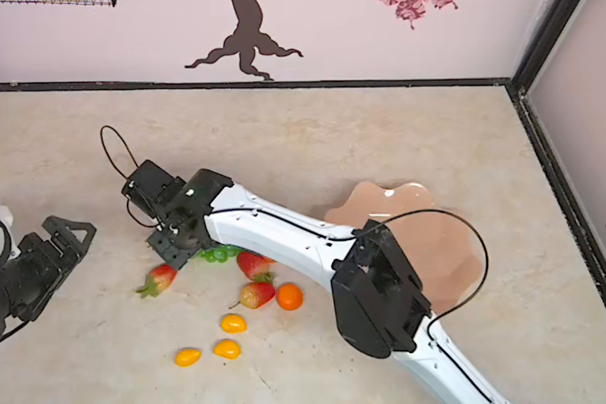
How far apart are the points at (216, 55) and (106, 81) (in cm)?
25.6
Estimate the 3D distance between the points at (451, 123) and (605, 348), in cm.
47.1
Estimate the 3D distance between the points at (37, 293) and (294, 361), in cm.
40.6
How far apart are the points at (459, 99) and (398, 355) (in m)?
0.75
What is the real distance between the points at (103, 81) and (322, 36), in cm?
48.6
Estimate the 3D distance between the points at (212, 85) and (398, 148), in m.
0.41
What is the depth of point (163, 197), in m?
0.76
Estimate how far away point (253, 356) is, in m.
0.88
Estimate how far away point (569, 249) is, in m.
0.99
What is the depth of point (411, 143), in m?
1.14
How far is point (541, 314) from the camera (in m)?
0.93
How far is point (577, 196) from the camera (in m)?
1.11
